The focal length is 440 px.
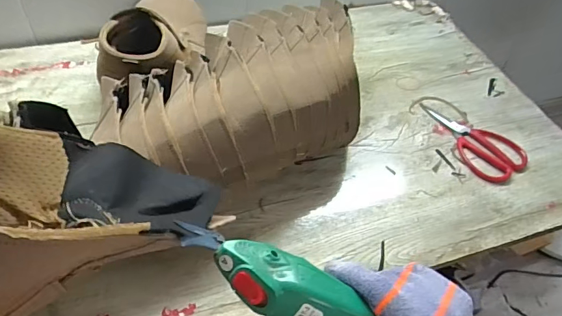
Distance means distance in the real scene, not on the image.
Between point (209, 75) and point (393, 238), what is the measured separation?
12.86 inches

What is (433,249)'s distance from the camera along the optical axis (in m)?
0.600

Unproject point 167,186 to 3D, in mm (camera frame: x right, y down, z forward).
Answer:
(-100, 26, 390)

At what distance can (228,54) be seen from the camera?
590mm

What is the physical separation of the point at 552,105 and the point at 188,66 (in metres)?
1.753

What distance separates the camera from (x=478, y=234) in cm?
61.9

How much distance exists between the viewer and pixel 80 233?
0.224 metres

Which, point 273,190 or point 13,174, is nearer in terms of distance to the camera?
point 13,174

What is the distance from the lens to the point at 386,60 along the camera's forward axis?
89.1cm

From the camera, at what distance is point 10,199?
0.320 m

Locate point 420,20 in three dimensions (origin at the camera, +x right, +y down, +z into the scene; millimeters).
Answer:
(317, -312, 1004)

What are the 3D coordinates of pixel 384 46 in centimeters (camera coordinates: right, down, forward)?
(21.7, -23.3, 92.6)

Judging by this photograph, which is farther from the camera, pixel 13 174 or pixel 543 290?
pixel 543 290

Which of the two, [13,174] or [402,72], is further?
[402,72]

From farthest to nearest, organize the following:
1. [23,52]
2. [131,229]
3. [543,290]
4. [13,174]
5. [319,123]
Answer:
1. [543,290]
2. [23,52]
3. [319,123]
4. [13,174]
5. [131,229]

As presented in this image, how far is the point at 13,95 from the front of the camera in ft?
2.401

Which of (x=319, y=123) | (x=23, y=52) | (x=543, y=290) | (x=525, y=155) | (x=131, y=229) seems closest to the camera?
(x=131, y=229)

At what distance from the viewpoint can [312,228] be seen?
604 mm

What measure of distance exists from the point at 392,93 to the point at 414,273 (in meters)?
0.538

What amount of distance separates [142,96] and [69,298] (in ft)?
0.812

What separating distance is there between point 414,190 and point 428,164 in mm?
63

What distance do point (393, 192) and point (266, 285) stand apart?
0.427 m

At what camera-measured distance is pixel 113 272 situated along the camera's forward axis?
518 mm
